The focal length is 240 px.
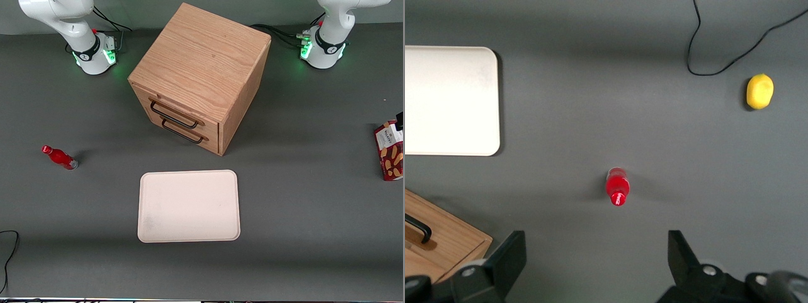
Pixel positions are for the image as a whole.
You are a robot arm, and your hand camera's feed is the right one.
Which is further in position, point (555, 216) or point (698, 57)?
point (555, 216)

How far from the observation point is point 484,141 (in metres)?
0.622

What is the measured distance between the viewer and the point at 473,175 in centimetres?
63.4

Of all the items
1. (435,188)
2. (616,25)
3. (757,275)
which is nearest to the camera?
(757,275)

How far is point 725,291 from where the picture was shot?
8.9 cm

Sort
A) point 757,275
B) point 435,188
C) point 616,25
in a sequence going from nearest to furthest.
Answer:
point 757,275
point 616,25
point 435,188

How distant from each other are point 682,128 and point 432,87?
64.4cm

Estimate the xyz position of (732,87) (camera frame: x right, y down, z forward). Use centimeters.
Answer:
(31.0, -16.1, 60.7)

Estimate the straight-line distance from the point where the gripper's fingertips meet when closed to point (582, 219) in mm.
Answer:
514

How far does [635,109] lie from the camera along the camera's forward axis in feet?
2.012

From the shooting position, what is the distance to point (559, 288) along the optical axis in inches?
26.50

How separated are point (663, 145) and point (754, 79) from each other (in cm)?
26.7

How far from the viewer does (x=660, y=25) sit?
1.932 ft

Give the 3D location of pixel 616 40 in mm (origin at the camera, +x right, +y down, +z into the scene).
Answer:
(18, -272, 593)

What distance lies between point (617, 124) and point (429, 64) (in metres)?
0.494

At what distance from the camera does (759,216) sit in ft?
2.124

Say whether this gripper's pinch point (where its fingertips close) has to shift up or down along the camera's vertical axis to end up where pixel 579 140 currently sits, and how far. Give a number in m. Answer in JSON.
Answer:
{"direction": "up", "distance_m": 0.082}

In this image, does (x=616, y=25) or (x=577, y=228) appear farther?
(x=577, y=228)

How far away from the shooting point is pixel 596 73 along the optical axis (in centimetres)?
60.3

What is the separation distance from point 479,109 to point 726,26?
0.648 m

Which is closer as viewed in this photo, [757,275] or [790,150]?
[757,275]

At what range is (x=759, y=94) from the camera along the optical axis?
1.872 ft

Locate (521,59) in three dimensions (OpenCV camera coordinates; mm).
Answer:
(-218, -228, 598)

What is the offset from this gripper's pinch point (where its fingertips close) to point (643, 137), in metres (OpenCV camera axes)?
(0.096, -0.088, 0.467)

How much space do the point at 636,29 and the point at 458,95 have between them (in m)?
0.476

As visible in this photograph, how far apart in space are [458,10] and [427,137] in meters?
0.325

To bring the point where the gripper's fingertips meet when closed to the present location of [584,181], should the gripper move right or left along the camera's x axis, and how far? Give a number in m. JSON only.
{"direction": "left", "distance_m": 0.055}
